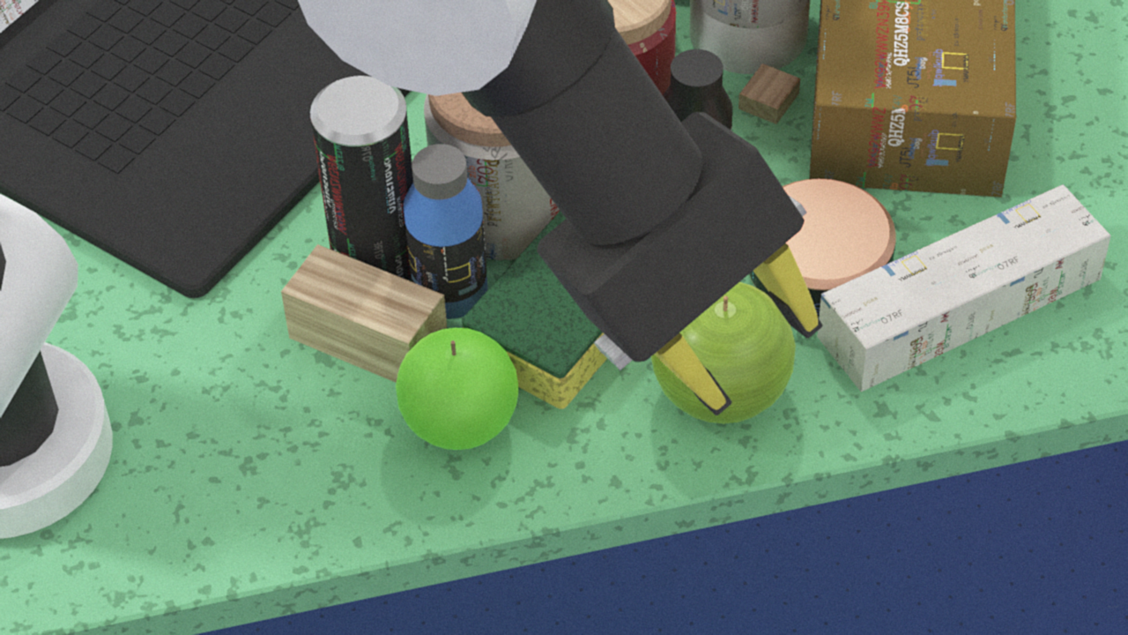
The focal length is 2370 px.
How far away does the box at (961, 287) sit from the point where this was shot?
1) 1.34 m
2) 0.75 m
3) 0.42 m
-> 1
i need the depth for the can at (364, 170)
1) 1.31 m
2) 0.68 m
-> 1
Camera-to-point at (322, 50) range?
1) 1.51 m
2) 0.78 m
-> 1
